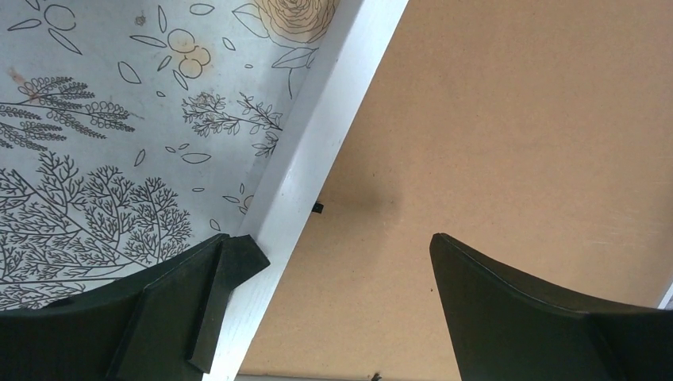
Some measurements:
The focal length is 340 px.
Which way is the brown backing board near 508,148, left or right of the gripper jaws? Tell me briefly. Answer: Looks like right.
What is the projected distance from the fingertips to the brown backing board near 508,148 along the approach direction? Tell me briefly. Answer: Roughly 0.063 meters ahead of the tips.
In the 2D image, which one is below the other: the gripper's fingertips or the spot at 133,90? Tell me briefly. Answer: In the 2D image, the gripper's fingertips are below the spot at 133,90.
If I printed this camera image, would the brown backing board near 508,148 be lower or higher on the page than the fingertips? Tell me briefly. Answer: The brown backing board near 508,148 is higher in the camera image.
